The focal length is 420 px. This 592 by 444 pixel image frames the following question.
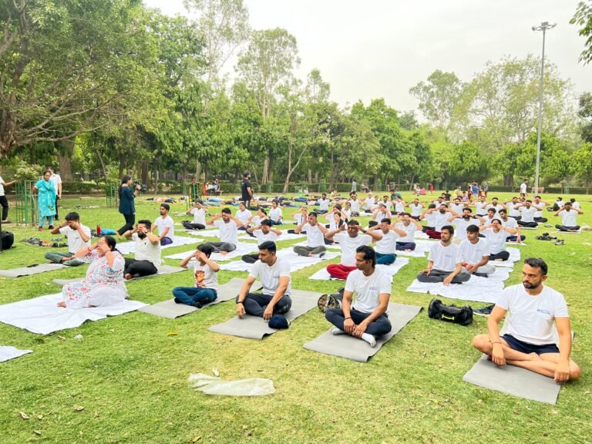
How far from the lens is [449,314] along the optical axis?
597 cm

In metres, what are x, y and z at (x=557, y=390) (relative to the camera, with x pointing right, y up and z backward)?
(2.46, -1.58, -3.94)

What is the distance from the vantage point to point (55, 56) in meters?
15.4

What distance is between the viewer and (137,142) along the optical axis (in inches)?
1072

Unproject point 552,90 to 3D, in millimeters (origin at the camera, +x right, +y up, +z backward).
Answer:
(31047, 15921, -50781)

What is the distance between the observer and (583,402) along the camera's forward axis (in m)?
3.77

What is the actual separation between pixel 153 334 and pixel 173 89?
2795cm

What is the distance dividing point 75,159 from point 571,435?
4511cm

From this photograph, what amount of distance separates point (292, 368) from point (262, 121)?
1405 inches

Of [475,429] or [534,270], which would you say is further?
[534,270]

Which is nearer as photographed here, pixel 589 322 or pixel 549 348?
pixel 549 348

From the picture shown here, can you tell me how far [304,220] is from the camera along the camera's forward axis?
15742mm

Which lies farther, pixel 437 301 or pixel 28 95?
pixel 28 95

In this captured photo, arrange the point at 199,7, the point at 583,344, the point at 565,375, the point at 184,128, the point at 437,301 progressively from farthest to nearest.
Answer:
the point at 199,7 → the point at 184,128 → the point at 437,301 → the point at 583,344 → the point at 565,375

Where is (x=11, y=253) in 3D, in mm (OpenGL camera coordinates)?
(-6943, -761, -10219)

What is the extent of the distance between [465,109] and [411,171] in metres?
12.7

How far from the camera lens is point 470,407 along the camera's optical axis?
3693 millimetres

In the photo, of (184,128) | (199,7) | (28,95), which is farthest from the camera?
(199,7)

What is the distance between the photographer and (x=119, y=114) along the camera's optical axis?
19391 millimetres

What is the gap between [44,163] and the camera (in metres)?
27.9

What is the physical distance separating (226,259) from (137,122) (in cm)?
1303

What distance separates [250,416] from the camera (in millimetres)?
3531

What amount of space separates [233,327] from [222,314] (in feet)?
2.37
